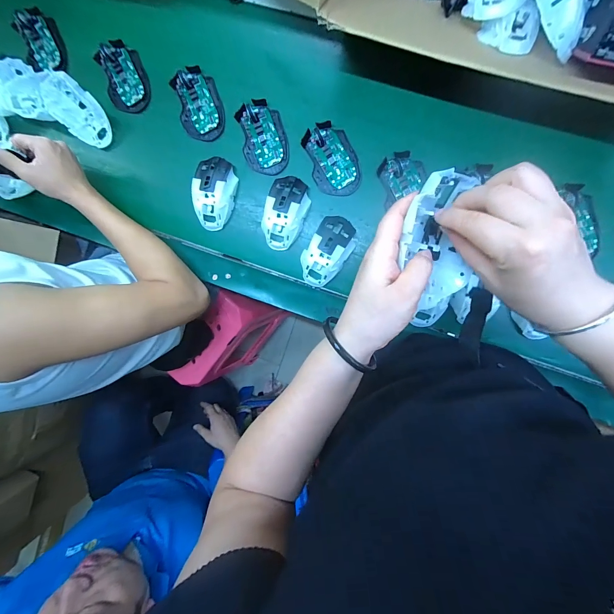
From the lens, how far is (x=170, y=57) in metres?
0.505

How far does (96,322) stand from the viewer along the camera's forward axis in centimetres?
40.1

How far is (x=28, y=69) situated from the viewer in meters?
0.533

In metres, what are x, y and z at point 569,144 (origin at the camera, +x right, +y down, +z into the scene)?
(0.378, -0.235, 0.437)

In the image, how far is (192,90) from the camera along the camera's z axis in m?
0.499

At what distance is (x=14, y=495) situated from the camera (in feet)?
3.270

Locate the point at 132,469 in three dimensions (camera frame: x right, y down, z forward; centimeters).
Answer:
(-56.7, 52.5, 102.8)

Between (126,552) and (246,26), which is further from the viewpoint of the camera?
(126,552)

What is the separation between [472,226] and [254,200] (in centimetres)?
38.6

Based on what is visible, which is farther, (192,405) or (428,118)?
(192,405)

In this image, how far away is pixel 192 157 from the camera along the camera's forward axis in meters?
0.527

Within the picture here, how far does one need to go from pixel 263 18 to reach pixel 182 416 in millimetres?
1136

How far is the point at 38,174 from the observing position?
436mm

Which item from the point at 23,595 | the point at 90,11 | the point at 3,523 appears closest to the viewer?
the point at 90,11

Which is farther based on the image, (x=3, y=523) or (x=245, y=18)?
(x=3, y=523)

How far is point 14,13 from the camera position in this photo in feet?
1.686

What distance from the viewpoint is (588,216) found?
0.446 meters

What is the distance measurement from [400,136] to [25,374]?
596mm

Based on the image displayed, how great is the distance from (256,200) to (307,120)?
15.2 centimetres

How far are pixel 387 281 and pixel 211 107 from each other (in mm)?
463

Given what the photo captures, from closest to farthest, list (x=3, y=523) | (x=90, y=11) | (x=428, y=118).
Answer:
1. (x=428, y=118)
2. (x=90, y=11)
3. (x=3, y=523)

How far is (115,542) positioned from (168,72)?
94.8 centimetres

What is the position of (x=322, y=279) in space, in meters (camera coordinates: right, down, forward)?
(0.025, -0.046, 0.505)
